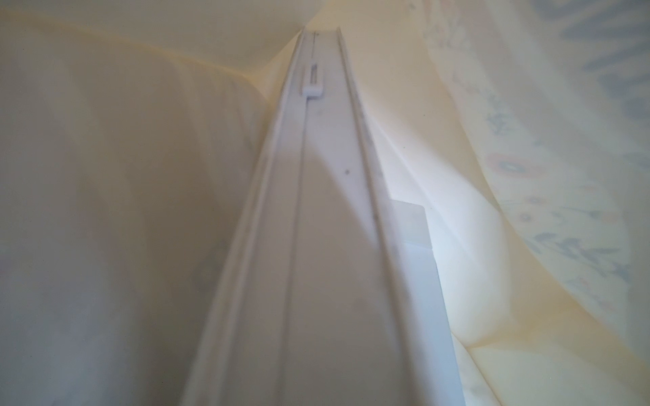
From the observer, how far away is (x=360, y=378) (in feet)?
0.14

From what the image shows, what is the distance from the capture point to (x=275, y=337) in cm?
4.6
